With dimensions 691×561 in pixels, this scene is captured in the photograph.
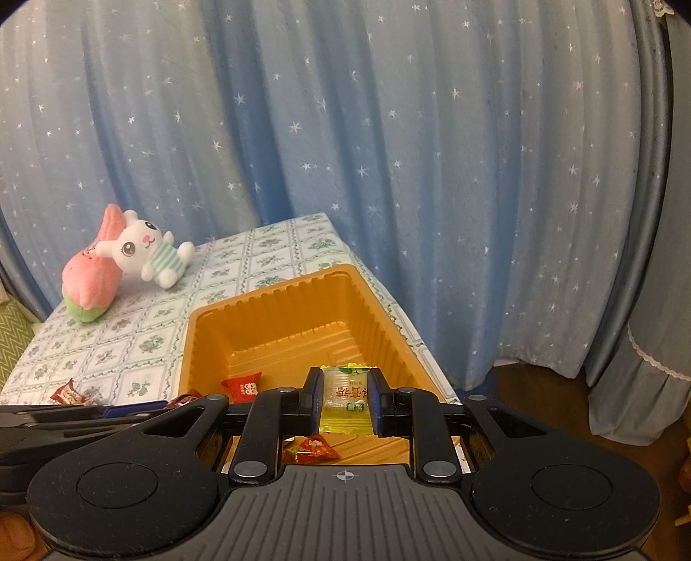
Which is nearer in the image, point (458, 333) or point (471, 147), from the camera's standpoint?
point (471, 147)

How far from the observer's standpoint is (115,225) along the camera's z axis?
0.513 metres

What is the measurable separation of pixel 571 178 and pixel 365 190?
1.967ft

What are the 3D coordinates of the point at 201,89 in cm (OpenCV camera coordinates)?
(-30.5, -44.9, 54.1)

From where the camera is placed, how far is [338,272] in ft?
1.283

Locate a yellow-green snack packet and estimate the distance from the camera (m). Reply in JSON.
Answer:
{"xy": [348, 404], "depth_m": 0.126}

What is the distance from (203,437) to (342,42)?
2.630 ft

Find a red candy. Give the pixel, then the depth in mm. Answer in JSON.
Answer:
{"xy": [313, 449], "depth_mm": 251}

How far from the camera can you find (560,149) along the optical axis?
26.67 inches

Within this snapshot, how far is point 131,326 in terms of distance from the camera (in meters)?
0.477

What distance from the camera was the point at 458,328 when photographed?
3.134 ft

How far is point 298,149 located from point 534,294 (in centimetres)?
87.3

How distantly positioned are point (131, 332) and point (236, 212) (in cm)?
37.8

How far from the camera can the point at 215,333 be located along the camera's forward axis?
0.374m

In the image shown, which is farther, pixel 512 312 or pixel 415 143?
pixel 512 312

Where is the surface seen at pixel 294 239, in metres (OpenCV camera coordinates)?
(-0.100, -0.120, 0.639)

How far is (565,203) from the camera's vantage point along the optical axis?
29.79 inches

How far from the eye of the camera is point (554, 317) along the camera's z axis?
3.194ft
